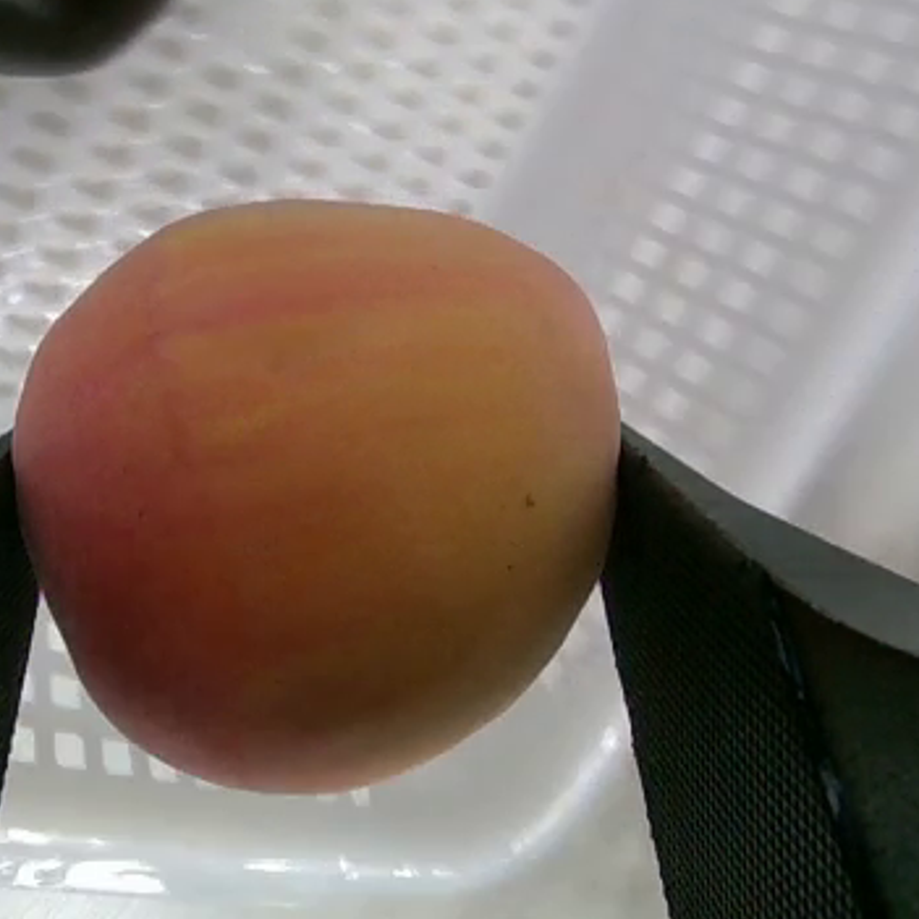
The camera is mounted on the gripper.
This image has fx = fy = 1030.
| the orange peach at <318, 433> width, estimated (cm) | 6.9 |
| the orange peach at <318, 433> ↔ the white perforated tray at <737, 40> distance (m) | 0.206 |
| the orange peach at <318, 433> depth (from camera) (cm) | 10.5 |
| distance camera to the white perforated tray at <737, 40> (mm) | 261 |
